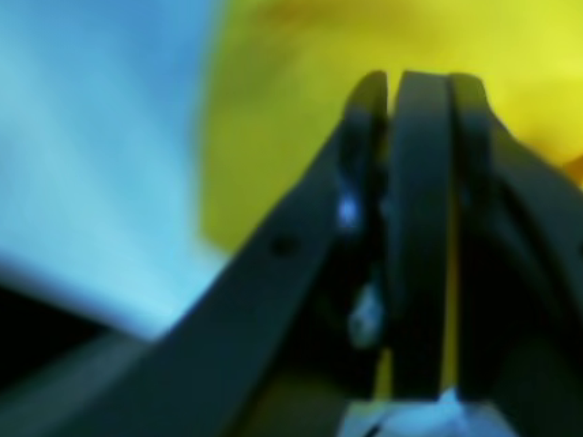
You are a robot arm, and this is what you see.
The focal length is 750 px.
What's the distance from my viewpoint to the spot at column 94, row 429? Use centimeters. 6.6 centimeters
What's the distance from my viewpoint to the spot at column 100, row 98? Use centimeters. 28.0 centimeters
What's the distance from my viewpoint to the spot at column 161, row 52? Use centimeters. 25.9 centimeters
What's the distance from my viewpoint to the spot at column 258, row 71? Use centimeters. 24.1 centimeters
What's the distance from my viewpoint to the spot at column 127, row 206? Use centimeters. 29.1 centimeters
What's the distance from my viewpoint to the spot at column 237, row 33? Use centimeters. 24.0 centimeters
